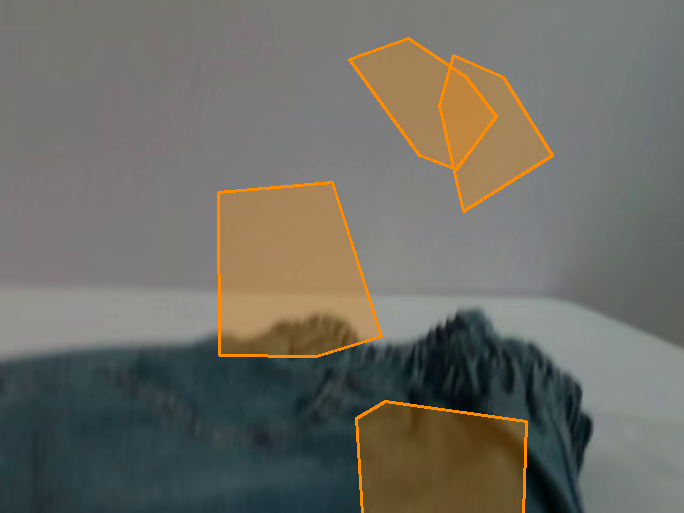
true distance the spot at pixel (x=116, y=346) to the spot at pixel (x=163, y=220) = 4.8 in
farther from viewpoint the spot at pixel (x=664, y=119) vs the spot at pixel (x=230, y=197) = the spot at pixel (x=664, y=119)
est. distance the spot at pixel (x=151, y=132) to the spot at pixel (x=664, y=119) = 20.1 in
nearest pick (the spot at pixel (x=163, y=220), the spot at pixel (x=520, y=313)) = the spot at pixel (x=163, y=220)
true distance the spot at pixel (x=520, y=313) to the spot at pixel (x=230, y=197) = 11.0 in
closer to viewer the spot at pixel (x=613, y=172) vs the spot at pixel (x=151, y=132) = the spot at pixel (x=151, y=132)
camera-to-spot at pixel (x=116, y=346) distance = 15.5 in
